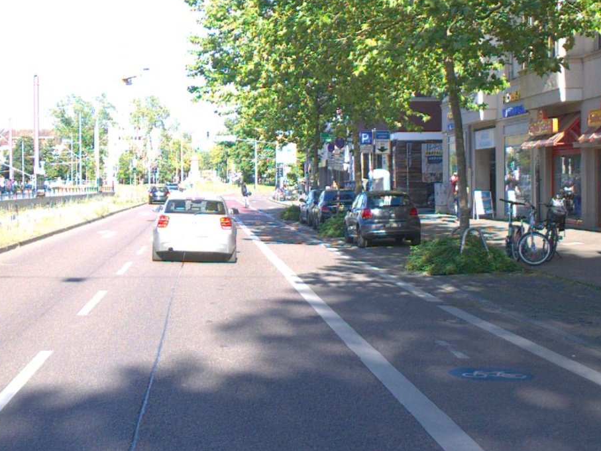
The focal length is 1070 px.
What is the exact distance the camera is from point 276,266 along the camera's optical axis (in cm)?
2263

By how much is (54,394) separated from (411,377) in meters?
3.08

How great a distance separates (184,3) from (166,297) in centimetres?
2210

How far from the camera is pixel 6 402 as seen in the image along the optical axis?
7.84 m

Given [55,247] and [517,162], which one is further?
[517,162]

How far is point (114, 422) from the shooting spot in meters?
7.30

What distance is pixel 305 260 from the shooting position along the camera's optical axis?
82.0ft

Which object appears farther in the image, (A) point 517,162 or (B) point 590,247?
(A) point 517,162

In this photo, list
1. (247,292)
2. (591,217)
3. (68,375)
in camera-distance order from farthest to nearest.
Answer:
(591,217)
(247,292)
(68,375)

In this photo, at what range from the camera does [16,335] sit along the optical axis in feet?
37.8

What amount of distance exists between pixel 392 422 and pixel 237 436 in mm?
1196

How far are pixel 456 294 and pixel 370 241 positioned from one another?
11.6 m

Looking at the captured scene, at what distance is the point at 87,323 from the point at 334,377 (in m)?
4.38

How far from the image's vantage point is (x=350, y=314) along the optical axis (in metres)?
14.2

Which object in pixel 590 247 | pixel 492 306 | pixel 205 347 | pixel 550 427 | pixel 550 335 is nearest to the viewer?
pixel 550 427

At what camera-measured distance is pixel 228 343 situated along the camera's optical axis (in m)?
11.2

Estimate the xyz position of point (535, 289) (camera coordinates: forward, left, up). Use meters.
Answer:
(17.84, -3.82, -0.99)

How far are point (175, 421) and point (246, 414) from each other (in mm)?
562

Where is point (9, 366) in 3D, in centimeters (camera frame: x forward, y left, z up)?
(943, 260, -120)

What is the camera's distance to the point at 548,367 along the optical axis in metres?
10.1

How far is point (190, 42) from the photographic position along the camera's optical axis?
33.9 m

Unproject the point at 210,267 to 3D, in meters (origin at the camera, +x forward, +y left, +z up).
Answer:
(21.78, 1.84, -0.82)

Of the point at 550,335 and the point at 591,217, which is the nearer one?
the point at 550,335
